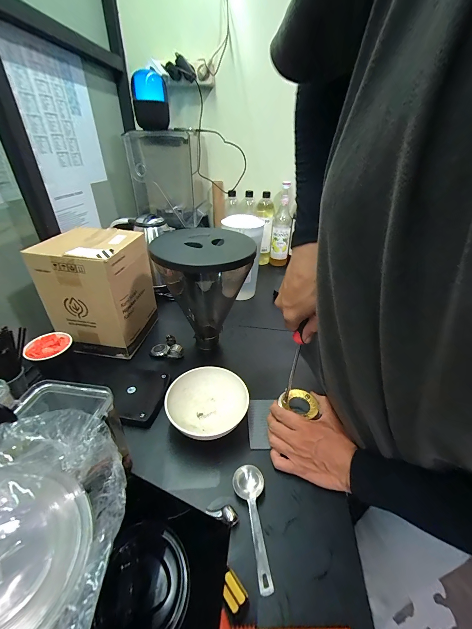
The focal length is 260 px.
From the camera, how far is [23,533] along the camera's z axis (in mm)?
166

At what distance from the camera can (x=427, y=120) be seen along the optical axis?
0.133 meters

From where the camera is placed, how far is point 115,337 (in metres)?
0.562

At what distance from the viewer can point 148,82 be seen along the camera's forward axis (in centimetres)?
71.6

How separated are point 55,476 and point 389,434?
33.2 cm

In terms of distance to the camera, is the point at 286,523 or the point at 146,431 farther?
the point at 146,431

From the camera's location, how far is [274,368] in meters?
0.604

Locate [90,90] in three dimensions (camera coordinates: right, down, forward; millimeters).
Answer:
(-408, -628, 726)

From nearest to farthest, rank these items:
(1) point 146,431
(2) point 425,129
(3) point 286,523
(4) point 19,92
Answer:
(2) point 425,129 < (3) point 286,523 < (1) point 146,431 < (4) point 19,92

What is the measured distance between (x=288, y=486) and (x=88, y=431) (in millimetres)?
306

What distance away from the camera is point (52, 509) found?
0.588ft

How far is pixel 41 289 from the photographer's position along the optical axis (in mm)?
518

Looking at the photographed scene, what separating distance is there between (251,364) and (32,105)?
0.731 meters

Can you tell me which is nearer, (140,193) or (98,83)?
(98,83)

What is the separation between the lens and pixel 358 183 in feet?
0.605

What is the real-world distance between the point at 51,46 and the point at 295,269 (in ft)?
2.336

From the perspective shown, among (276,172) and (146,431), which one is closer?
(146,431)

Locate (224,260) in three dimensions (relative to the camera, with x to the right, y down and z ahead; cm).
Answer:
(-1.9, -9.2, 44.2)

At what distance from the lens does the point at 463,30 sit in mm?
115

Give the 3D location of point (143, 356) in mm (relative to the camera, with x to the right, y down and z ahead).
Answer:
(-213, 97, 598)

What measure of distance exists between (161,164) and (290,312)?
2.485ft

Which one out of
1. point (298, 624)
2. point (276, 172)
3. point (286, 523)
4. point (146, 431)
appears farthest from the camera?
point (276, 172)

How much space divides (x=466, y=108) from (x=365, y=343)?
0.559 ft
